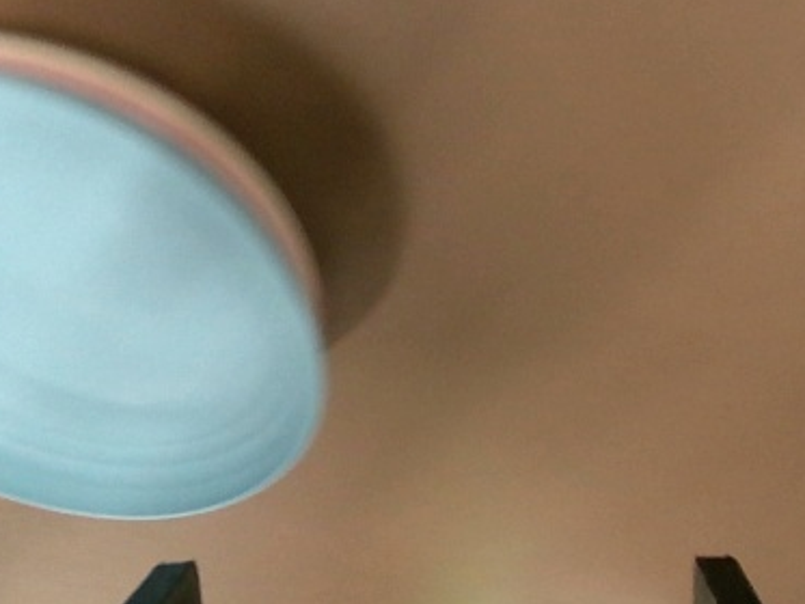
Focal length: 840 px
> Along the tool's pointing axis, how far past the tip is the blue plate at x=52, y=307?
around 0.135m
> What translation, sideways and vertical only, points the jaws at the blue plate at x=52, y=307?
left 0.148m / up 0.030m
